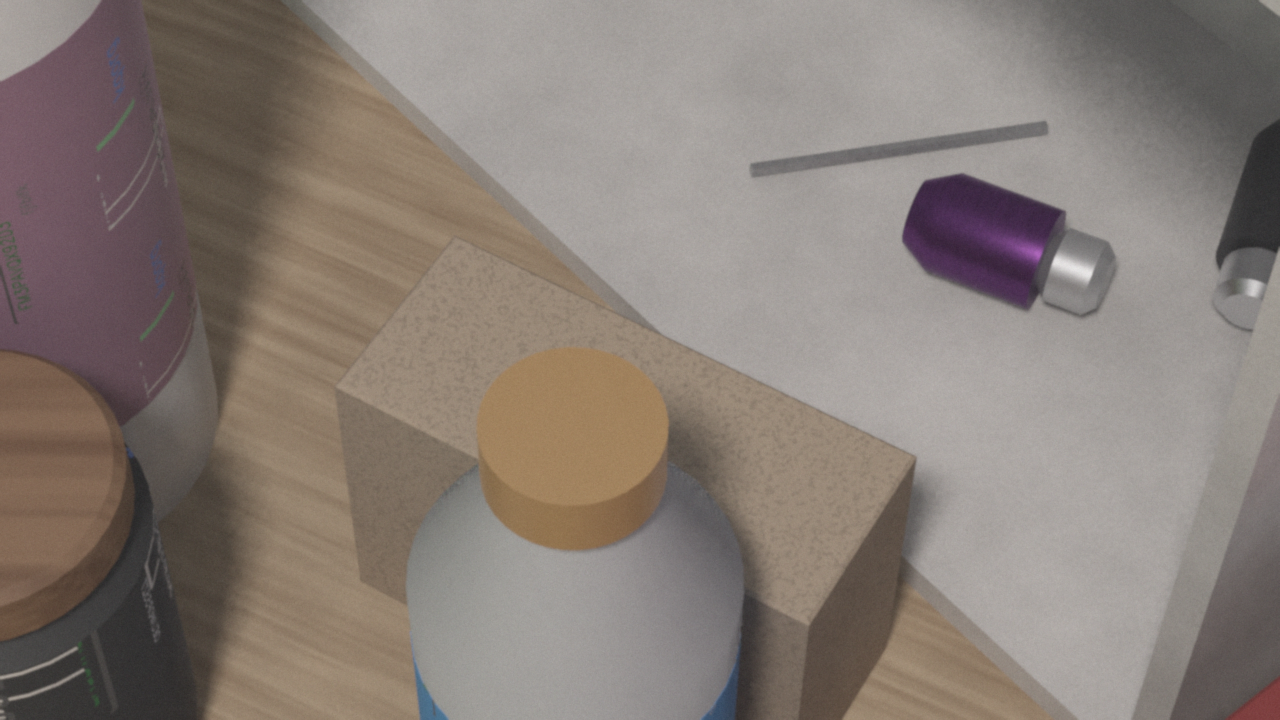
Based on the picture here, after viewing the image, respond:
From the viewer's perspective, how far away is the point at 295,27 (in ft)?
2.277

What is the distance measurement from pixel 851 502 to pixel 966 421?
0.318 ft

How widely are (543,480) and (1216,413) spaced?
0.230 metres

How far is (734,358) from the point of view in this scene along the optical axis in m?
0.628

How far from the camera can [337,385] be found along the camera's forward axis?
543 mm

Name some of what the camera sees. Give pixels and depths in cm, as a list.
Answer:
- plug [1005,245]: 62.1 cm

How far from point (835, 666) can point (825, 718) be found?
0.73 inches

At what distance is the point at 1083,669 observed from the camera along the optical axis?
583 mm

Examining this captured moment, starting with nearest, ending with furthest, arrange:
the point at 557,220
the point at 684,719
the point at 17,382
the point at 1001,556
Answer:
the point at 684,719 < the point at 17,382 < the point at 1001,556 < the point at 557,220

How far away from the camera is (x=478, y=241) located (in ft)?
2.153

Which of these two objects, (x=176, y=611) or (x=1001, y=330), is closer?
(x=176, y=611)

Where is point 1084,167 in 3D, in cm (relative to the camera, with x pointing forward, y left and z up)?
(66.1, -10.3, 4.5)

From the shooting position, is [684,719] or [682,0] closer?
[684,719]

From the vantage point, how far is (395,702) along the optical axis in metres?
0.586

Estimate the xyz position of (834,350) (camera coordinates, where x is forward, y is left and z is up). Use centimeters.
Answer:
(63.0, -4.3, 0.2)

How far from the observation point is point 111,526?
50.1cm

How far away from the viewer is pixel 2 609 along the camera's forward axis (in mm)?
491

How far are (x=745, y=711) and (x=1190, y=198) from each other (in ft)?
0.598
